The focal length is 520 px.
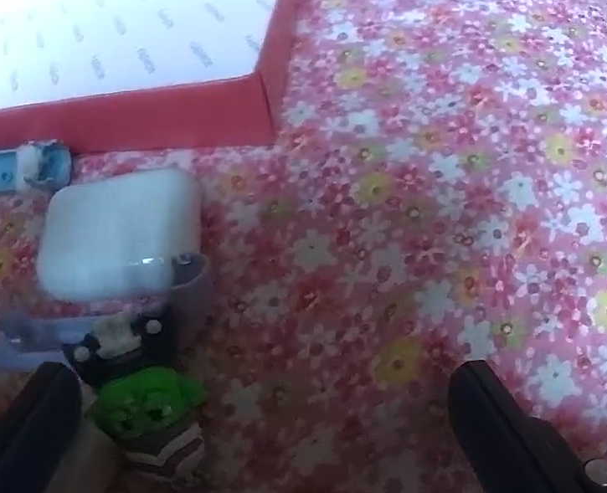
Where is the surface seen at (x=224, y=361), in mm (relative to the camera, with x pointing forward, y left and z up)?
(141, 22, -32)

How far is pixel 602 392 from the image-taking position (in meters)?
0.119

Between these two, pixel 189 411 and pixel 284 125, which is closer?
pixel 189 411

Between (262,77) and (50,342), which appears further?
(262,77)

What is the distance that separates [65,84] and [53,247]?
111mm

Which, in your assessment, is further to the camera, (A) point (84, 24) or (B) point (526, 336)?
(A) point (84, 24)

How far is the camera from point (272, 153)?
0.593 ft

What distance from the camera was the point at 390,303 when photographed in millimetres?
142

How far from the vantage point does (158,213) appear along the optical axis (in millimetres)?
150

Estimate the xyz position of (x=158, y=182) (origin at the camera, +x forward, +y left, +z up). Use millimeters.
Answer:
(155, 45, 20)

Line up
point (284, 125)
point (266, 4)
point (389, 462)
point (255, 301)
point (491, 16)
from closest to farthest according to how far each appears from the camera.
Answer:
point (389, 462)
point (255, 301)
point (284, 125)
point (491, 16)
point (266, 4)

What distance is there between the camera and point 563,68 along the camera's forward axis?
184 mm

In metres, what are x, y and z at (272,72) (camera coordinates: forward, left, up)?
(0.177, 0.011, 0.062)

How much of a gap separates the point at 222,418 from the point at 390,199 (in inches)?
3.29

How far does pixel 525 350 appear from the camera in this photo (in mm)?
130

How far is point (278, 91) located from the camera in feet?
0.602

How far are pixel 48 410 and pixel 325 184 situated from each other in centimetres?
11.1

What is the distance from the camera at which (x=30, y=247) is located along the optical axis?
0.553 feet

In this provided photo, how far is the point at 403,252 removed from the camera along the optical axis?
150 mm

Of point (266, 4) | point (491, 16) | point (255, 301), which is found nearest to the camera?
point (255, 301)

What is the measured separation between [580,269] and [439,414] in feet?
0.204

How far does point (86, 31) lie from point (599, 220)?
259mm

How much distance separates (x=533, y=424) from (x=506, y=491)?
0.013 metres
